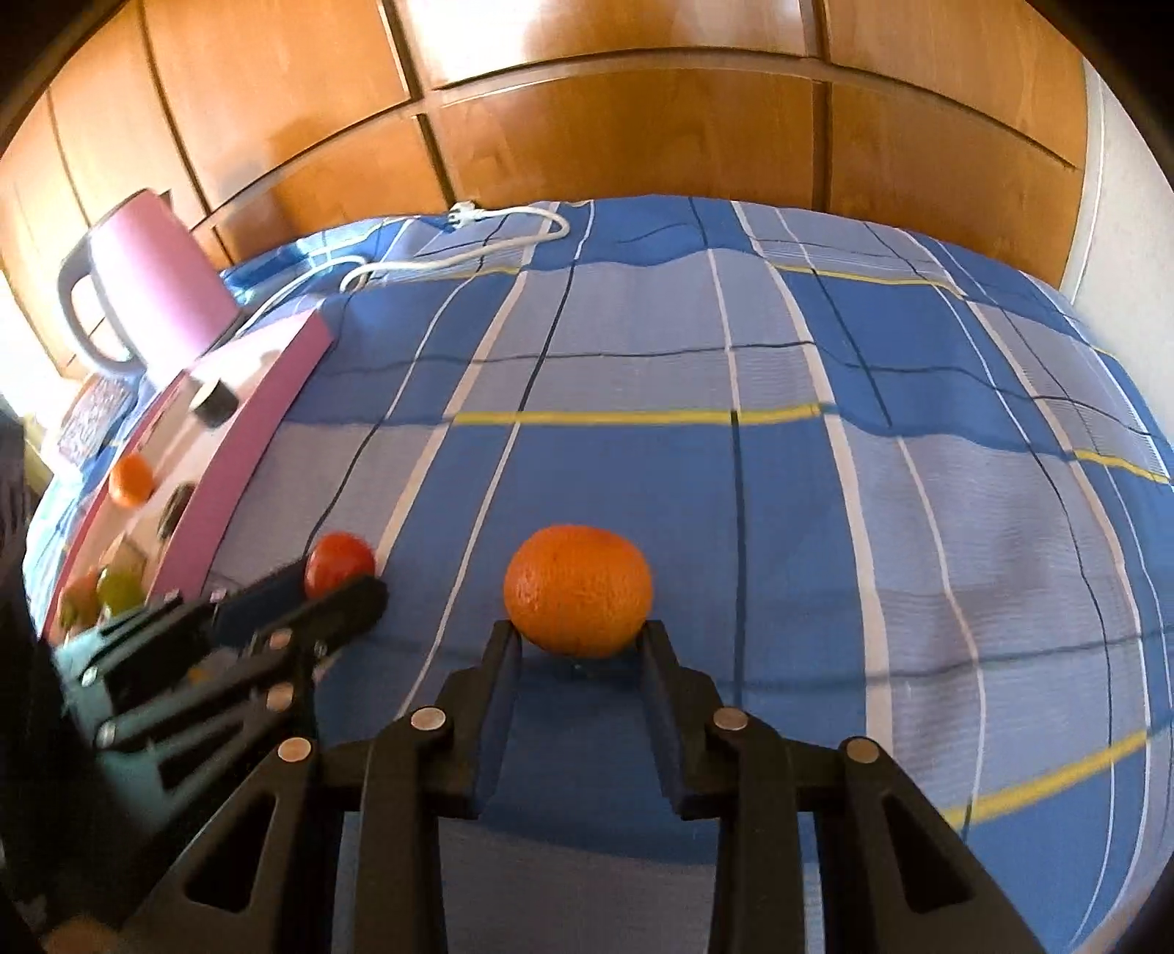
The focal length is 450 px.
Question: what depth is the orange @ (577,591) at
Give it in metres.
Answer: 0.10

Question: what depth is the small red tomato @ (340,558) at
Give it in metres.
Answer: 0.14

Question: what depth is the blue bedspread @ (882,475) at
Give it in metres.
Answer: 0.14

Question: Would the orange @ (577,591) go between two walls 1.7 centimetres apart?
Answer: no

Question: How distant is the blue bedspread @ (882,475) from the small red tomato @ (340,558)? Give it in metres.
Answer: 0.20

